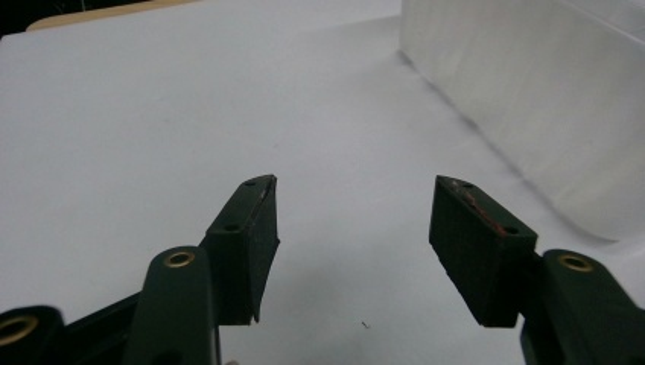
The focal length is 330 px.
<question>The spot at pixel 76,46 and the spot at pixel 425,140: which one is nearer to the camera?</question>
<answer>The spot at pixel 425,140.</answer>
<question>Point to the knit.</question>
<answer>Not in frame.</answer>
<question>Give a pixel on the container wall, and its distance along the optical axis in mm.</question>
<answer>534,99, 185 millimeters</answer>
